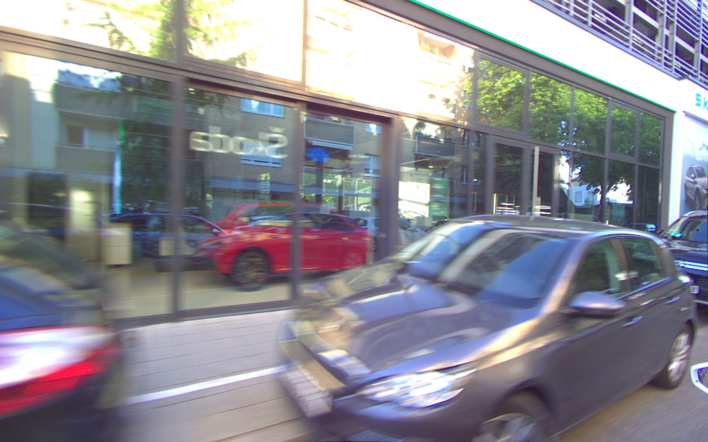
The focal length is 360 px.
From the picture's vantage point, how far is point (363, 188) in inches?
913

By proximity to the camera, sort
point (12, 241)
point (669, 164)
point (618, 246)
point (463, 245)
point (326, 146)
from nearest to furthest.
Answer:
point (12, 241) → point (618, 246) → point (463, 245) → point (669, 164) → point (326, 146)

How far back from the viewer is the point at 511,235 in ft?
9.82

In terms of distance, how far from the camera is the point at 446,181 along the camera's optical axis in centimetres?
2695

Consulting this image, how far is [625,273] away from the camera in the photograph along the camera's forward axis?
109 inches

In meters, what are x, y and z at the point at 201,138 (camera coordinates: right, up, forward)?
(-8.44, 4.46, 19.82)

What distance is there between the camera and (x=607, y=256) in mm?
2971

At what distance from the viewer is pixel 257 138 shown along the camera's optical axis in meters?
20.3

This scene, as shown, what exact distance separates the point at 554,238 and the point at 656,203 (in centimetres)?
1211

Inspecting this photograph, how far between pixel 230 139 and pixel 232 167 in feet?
4.74

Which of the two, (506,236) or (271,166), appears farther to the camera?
(271,166)

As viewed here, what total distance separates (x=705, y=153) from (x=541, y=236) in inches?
614

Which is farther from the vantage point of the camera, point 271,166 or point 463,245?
point 271,166

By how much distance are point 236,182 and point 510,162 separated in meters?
15.5

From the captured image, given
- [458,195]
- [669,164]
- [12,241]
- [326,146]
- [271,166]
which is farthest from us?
[458,195]

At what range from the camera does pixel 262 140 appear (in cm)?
2046

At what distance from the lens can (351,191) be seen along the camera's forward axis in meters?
22.7

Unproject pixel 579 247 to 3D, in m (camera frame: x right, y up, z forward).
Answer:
(1.59, -0.16, 2.58)

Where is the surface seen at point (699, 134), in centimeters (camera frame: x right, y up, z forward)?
(1216, 305, 1288)

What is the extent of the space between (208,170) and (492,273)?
703 inches

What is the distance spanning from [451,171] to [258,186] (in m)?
15.0

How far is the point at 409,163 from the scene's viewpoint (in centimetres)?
2533

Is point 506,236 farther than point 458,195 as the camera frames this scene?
No
